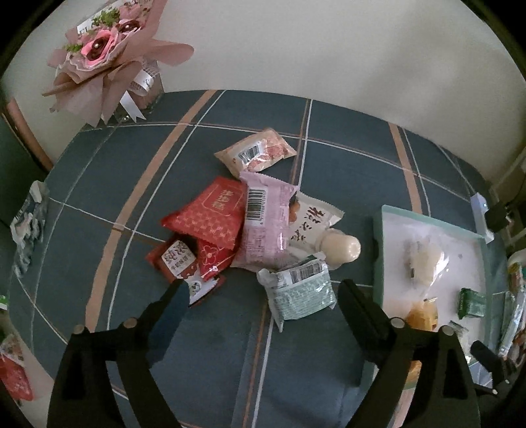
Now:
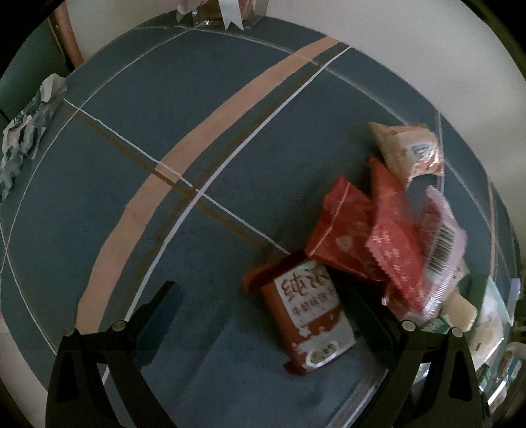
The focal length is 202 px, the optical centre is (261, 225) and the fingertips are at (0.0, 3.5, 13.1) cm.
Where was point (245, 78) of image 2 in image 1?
[150, 156]
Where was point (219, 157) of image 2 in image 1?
[140, 210]
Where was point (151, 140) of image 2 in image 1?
[107, 211]
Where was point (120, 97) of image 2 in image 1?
[85, 191]
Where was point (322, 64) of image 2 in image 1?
[196, 123]
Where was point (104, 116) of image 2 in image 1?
[80, 205]
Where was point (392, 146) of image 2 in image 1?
[227, 160]
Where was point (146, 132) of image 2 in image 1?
[105, 209]
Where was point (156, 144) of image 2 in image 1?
[110, 213]
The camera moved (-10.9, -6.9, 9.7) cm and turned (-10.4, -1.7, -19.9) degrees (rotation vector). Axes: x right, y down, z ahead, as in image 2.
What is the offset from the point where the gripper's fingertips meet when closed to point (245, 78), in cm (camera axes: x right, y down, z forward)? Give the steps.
Match in image 1: (150, 156)
Lens distortion: too large to triangulate
Depth ≈ 16.8 cm
Right of the camera ≈ -1.7 cm
Down from the camera ≈ -15.1 cm
Offset = (right, down, depth) − fingertips = (-1.7, -15.1, 16.8) − (0.0, 3.5, 13.1) = (-1.7, -18.6, 3.7) cm
Between the fingers? no
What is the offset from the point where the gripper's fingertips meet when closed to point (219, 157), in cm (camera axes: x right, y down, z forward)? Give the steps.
Match in image 1: (140, 210)
Lens distortion: too large to triangulate
Depth ≈ 14.2 cm
Right of the camera ≈ -3.2 cm
Down from the camera ≈ -5.0 cm
Offset = (right, down, depth) − fingertips = (-3.2, -5.0, 14.2) − (0.0, 3.5, 13.1) = (-3.2, -8.5, 1.1) cm
Between the fingers? no
